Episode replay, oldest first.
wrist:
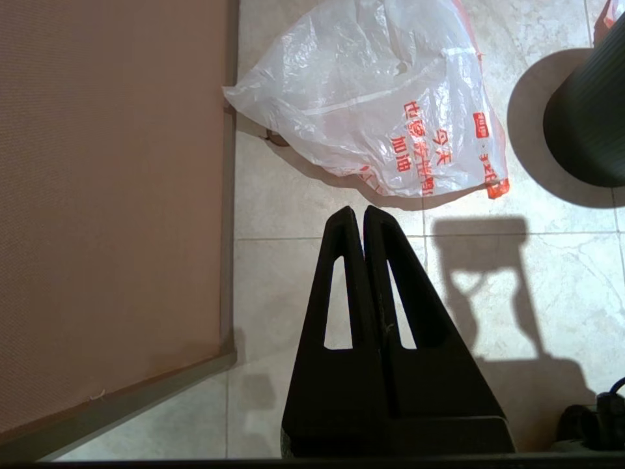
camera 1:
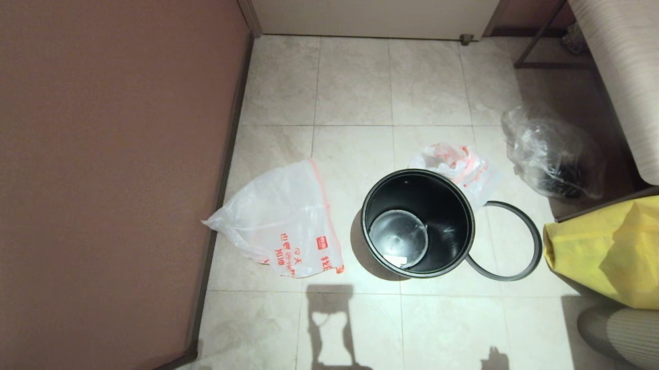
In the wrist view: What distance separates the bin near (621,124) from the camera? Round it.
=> 52 centimeters.
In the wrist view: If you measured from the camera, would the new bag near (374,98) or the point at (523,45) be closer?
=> The new bag near (374,98).
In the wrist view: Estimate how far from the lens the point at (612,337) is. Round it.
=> 63 centimeters.
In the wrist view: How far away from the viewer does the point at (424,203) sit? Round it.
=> 68 centimeters.
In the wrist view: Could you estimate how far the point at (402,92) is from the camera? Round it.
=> 59 centimeters.
